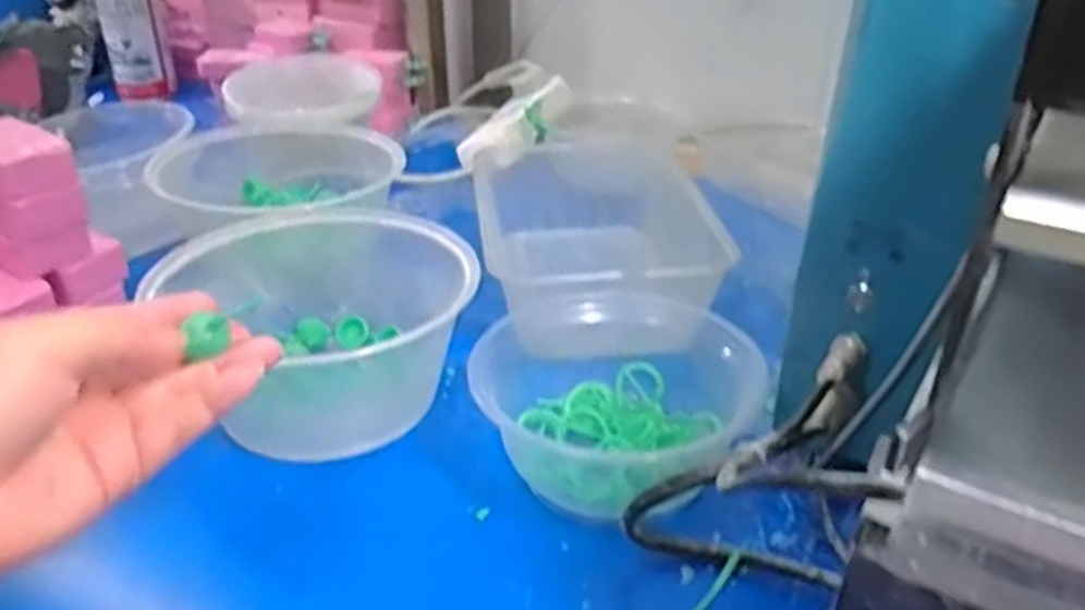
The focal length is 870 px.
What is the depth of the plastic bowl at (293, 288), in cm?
48.7
